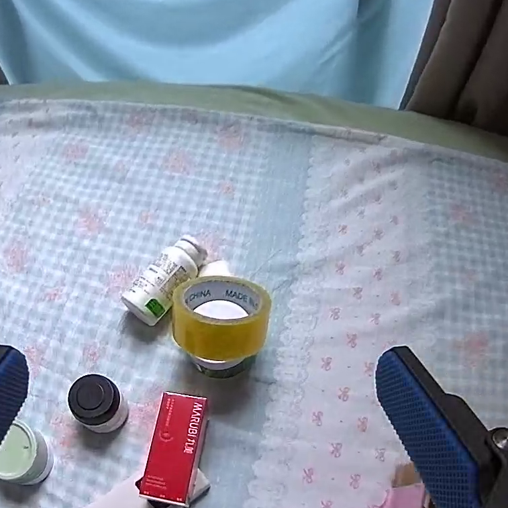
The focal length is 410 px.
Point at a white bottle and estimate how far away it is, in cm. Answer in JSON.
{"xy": [164, 282], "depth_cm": 44.9}
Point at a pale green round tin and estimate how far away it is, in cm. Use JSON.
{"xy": [22, 454], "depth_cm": 34.5}
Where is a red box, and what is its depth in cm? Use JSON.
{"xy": [176, 446], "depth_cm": 33.0}
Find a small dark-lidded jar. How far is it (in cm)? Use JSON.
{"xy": [97, 402], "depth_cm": 37.0}
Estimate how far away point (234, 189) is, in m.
0.569
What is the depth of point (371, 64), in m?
0.814
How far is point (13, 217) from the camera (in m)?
0.582
